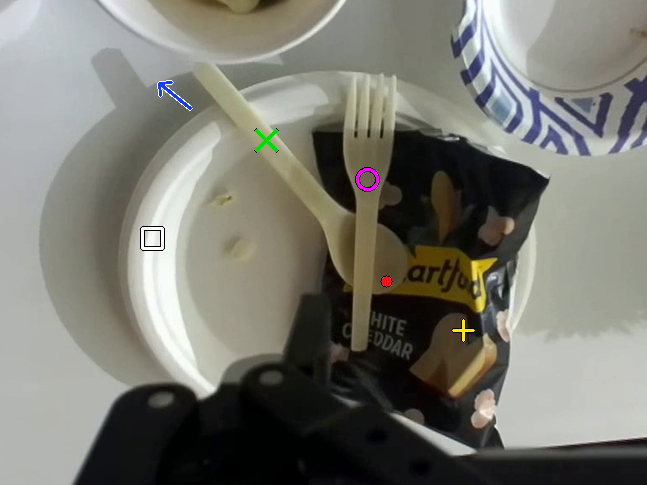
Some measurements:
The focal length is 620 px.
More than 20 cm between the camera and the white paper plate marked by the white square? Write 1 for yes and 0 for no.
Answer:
1
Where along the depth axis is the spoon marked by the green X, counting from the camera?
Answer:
29.7 cm
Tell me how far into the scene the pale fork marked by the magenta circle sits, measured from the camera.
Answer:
30.8 cm
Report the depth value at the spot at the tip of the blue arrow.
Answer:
30.8 cm
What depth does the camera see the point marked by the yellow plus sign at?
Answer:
31.1 cm
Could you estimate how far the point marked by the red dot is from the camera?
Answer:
32.8 cm
